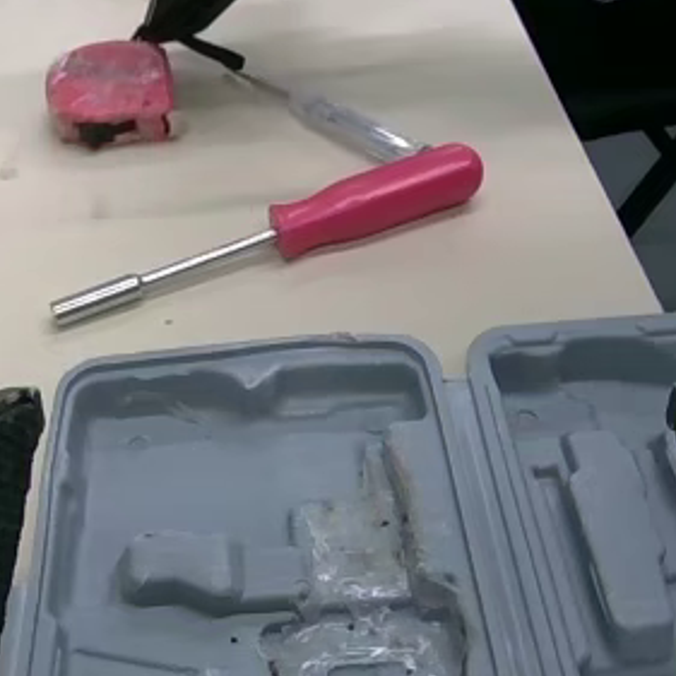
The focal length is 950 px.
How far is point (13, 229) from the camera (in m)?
0.39
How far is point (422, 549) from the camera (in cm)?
25.9
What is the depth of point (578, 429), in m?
0.28
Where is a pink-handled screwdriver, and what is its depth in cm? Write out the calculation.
Location: (436, 179)
Edge pixels: (54, 314), (480, 164)
Apparent span = √((480 - 54)² + (314 - 164)²) = 452 px
Physical span ≈ 17.2 cm
Depth = focal length · physical span / apparent span = 950 · 17.2 / 452 = 36.2 cm
